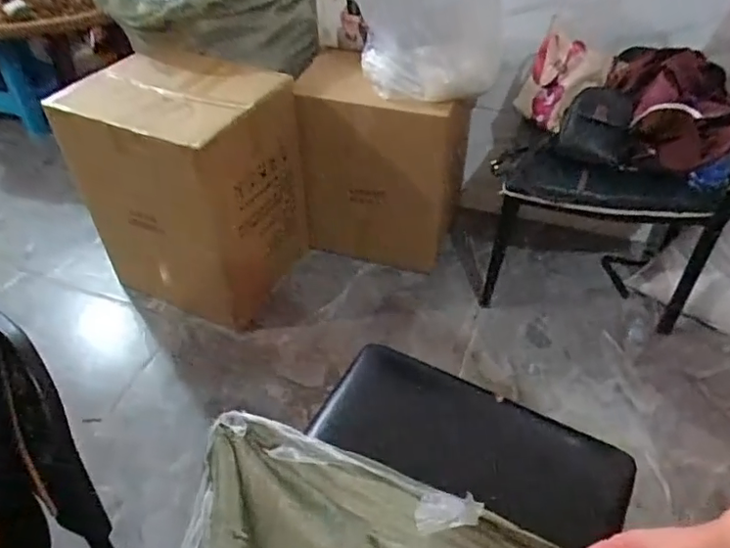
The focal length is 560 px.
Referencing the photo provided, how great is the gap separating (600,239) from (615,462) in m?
1.517

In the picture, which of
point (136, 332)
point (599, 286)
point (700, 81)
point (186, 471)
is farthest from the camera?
point (599, 286)

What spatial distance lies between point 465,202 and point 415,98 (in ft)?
2.510

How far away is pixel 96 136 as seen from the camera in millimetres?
1357

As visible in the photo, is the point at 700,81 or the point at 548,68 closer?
the point at 700,81

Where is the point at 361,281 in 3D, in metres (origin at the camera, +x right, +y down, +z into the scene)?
(-0.012, 0.025, 1.902)

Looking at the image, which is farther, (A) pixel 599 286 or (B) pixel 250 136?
(A) pixel 599 286

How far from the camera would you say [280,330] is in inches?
65.86

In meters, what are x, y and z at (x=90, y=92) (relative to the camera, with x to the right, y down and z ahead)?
(-0.686, -0.454, 1.389)

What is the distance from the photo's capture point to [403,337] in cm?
170.7

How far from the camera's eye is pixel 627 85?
1519 millimetres

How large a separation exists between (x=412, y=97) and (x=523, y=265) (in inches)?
32.03

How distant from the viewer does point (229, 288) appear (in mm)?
1705

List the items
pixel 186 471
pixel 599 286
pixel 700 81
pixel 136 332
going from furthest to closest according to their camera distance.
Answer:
pixel 599 286 > pixel 136 332 > pixel 700 81 > pixel 186 471

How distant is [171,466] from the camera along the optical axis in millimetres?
1359

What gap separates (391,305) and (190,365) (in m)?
0.698

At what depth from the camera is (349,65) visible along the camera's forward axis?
5.922 ft

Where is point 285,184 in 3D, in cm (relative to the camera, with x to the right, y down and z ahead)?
(-23.3, -26.2, 162.6)

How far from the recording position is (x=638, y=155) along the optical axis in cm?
141.1

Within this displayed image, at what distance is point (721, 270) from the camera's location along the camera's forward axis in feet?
5.329

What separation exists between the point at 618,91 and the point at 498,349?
0.790 m

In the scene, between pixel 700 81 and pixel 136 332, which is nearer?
pixel 700 81

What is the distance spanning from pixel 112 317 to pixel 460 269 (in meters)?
1.166
